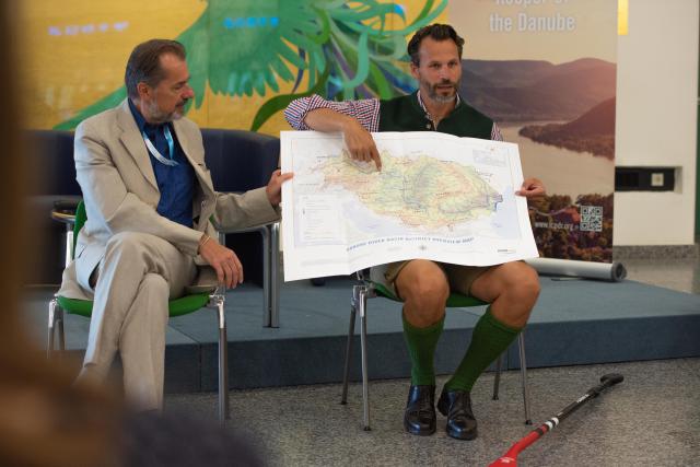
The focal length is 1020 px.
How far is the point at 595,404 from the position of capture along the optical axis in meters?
3.71

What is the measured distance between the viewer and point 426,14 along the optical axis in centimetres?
648

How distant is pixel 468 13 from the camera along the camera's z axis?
5766 mm

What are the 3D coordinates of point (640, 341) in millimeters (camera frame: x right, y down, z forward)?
(1263, 471, 4418)

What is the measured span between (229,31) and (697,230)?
4.24m

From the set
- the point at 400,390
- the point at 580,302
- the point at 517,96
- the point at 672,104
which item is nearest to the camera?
the point at 400,390

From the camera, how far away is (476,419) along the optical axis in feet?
11.5

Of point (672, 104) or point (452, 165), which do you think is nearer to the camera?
point (452, 165)

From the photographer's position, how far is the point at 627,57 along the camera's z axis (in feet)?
23.3

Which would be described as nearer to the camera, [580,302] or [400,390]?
[400,390]

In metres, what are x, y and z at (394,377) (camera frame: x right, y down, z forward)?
(0.18, 0.58, 4.05)

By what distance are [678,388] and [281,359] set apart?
1549 millimetres

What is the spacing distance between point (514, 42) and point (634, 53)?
1.64 meters

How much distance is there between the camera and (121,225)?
307cm

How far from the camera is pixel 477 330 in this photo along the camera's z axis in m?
3.27

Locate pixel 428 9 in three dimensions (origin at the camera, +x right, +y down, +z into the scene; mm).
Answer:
(499, -1431, 6484)

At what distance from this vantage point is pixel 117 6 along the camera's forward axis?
6.17 meters

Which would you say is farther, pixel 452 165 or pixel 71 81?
pixel 71 81

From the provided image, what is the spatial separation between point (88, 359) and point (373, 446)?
0.94 m

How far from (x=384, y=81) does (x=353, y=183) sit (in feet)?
10.5

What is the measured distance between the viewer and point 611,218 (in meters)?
5.79

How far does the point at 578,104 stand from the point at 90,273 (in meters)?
3.67

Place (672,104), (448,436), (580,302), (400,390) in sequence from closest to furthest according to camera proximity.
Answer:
(448,436), (400,390), (580,302), (672,104)
